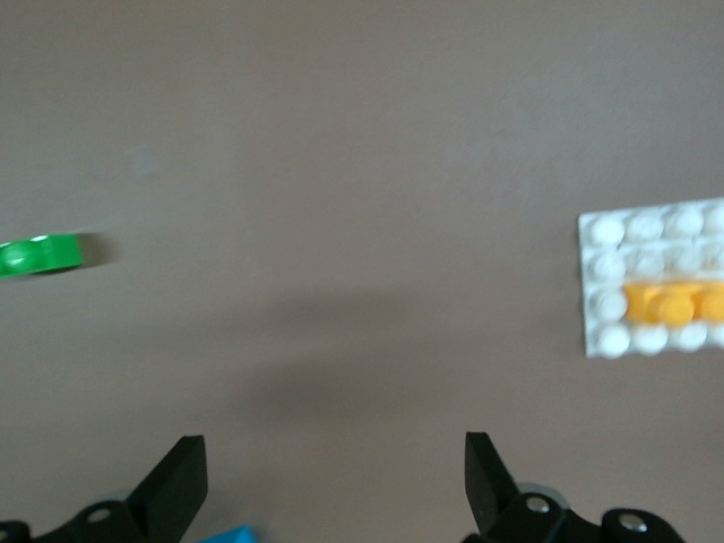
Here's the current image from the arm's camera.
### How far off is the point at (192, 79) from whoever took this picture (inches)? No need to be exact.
approximately 16 in

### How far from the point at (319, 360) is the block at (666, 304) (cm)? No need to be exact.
approximately 30 cm

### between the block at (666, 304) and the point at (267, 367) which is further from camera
the point at (267, 367)

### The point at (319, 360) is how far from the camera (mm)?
approximately 426 mm

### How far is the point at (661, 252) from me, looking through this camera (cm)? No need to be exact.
approximately 38 cm

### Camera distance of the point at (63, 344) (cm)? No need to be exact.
approximately 45 cm

